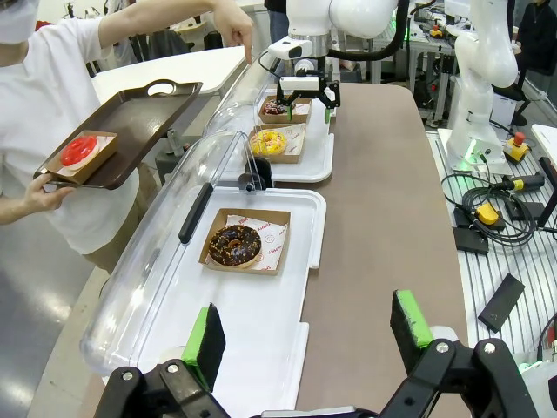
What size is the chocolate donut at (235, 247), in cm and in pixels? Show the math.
Real span ≈ 9.2 cm
Opposite edges: (210, 242), (260, 249)
Apparent span = √((260 - 210)² + (249 - 242)²) = 50 px
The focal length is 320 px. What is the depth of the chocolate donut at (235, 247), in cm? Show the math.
Distance from the camera = focal length · real span / apparent span = 320 · 9.2 / 50 = 58.9 cm
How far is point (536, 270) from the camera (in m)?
0.60
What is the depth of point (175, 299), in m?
0.51
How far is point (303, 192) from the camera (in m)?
0.62
